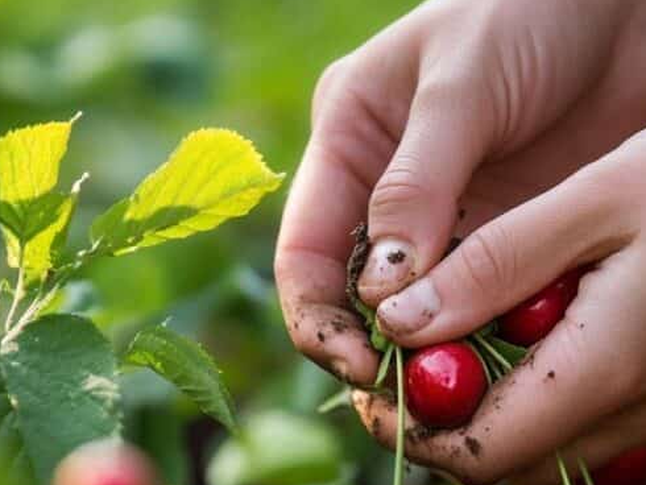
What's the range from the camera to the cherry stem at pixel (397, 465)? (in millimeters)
Around 590 millimeters.

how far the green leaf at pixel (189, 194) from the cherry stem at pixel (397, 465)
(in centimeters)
Around 7.9 centimeters.

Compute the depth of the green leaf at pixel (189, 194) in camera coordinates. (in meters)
Around 0.575 meters.

